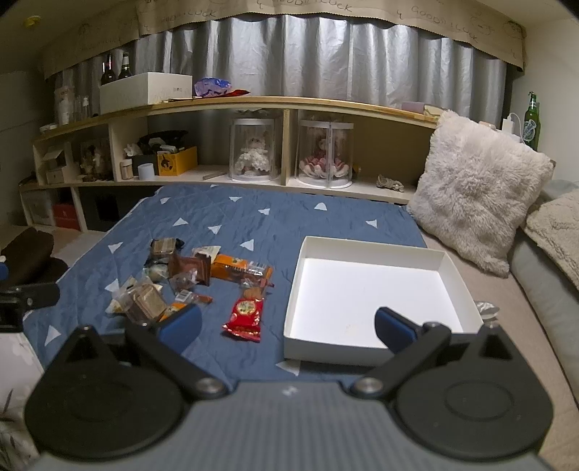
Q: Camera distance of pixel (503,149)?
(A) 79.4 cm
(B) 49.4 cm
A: (B) 49.4 cm
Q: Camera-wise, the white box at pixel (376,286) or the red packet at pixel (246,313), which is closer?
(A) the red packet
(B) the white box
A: (A) the red packet
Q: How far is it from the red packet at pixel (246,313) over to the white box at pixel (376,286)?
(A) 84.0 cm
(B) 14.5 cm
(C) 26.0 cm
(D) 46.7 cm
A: (C) 26.0 cm
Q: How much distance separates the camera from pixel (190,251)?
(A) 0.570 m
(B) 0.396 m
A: (A) 0.570 m
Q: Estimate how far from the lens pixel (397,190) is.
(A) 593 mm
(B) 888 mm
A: (B) 888 mm
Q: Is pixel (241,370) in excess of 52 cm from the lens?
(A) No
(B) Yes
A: (A) No
